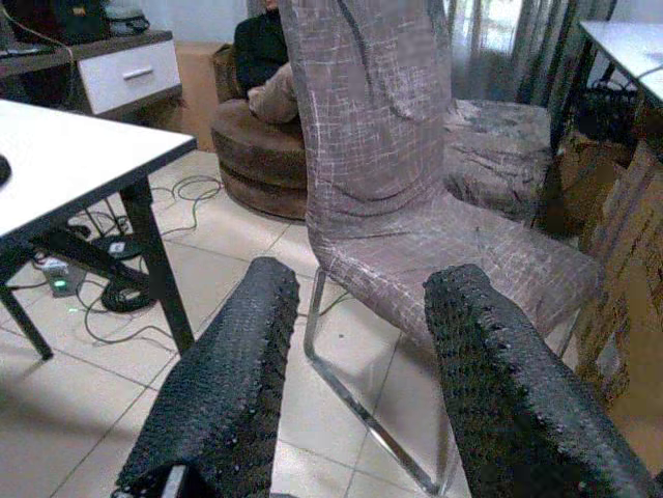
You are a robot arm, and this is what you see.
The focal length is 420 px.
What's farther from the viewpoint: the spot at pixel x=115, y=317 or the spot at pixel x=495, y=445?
The spot at pixel x=115, y=317.

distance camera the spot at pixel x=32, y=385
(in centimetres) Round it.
Approx. 101 cm.

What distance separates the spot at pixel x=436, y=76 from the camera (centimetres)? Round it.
Approx. 86 cm.

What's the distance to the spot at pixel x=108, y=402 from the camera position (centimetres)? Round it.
Approx. 96 cm.

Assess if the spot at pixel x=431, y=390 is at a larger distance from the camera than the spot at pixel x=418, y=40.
Yes.

